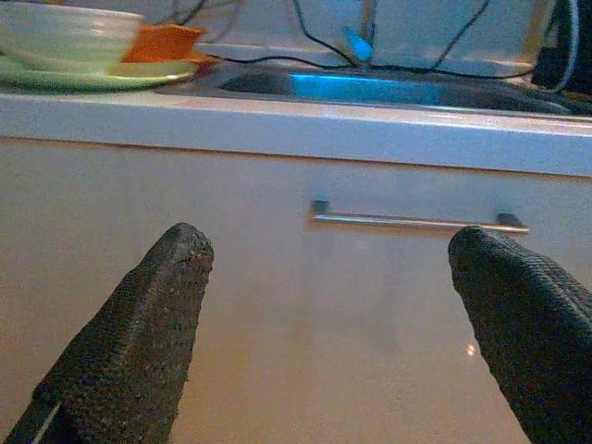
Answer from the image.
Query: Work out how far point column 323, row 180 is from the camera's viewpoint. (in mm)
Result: About 330 millimeters.
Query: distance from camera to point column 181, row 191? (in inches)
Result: About 13.4 inches.
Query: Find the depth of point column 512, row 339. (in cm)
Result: About 7.3 centimeters.
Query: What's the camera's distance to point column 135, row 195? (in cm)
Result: About 34.6 centimeters.
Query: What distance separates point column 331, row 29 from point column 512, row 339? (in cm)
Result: About 75.8 centimeters.
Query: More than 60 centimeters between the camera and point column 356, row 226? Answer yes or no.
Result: No.
